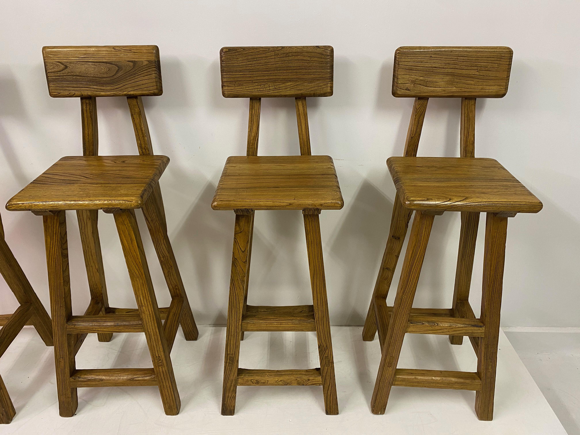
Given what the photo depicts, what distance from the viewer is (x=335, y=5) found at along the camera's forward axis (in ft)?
4.71

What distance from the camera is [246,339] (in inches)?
73.1

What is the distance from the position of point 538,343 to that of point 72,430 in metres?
1.82

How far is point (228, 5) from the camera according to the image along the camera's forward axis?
1442 millimetres

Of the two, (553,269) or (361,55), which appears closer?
(361,55)

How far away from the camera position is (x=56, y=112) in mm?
1598

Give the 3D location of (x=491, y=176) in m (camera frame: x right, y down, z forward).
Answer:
(0.57, -0.12, 1.29)

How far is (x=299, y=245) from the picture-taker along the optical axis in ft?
5.97

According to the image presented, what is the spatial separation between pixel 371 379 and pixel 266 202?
88 cm

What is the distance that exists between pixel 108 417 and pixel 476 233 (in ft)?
4.58

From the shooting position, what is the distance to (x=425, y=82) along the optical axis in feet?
4.62

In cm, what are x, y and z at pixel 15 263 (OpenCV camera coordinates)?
(-96, 16, 159)

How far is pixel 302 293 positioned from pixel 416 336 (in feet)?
1.64

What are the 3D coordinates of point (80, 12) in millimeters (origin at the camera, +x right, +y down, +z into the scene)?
(-671, -656, 1453)

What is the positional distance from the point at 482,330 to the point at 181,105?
1.22m

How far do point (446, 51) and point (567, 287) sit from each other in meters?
1.17

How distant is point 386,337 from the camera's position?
1461 millimetres

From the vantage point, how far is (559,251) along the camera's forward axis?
1.82 meters

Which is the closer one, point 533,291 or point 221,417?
point 221,417

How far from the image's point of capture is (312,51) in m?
1.39
